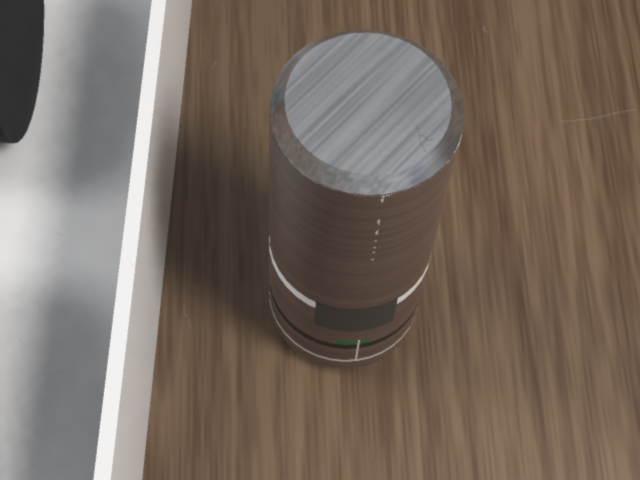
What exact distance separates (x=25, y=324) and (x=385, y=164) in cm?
17.5

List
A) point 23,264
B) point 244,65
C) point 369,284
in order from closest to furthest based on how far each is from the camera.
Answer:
point 369,284, point 23,264, point 244,65

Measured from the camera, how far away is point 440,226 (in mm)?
481

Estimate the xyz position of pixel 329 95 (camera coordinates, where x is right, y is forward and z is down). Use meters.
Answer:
(0.003, 0.346, -0.039)

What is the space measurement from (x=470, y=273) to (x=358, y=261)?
109mm

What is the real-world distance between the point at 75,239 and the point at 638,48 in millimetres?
237

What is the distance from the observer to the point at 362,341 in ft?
1.41

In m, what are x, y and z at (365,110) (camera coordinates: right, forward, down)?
(0.012, 0.345, -0.035)

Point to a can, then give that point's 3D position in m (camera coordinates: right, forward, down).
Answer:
(356, 191), at (0.010, 0.337, -0.013)

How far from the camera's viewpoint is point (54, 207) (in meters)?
0.48

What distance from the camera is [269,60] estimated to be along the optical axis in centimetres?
51.2

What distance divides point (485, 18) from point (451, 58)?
0.082 ft

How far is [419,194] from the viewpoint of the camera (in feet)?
1.13

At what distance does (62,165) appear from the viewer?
19.04 inches

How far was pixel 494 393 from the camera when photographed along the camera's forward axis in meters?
0.45

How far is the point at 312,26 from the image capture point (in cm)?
52.0

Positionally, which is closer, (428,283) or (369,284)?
(369,284)
